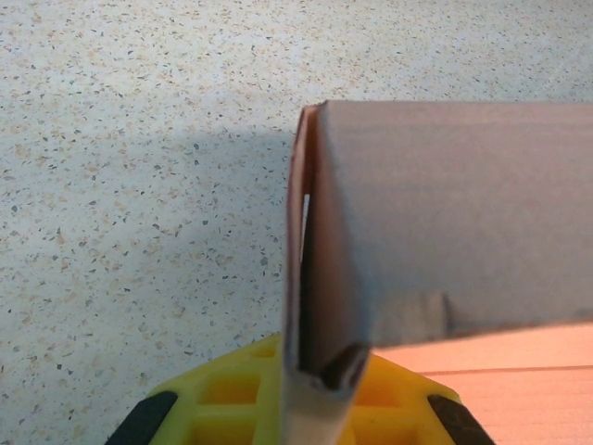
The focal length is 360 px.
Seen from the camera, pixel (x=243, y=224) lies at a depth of 8.0 inches.
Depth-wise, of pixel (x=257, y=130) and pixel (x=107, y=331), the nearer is pixel (x=107, y=331).
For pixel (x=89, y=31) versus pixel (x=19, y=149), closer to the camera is pixel (x=19, y=149).
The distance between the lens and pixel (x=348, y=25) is 12.1 inches.
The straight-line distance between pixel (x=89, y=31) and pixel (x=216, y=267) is 7.7 inches.
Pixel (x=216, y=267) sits 7.4 inches from the camera.
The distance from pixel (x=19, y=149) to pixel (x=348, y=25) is 10.2 inches.
